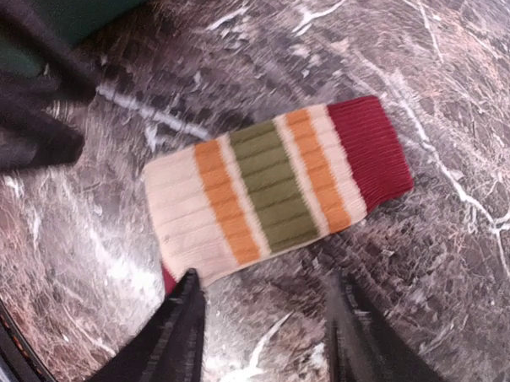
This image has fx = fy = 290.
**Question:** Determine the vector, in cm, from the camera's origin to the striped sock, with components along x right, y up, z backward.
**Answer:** -0.9, -0.7, -17.4

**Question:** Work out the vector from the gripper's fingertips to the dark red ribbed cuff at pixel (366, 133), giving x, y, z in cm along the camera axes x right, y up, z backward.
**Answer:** 6.7, 6.3, -9.7

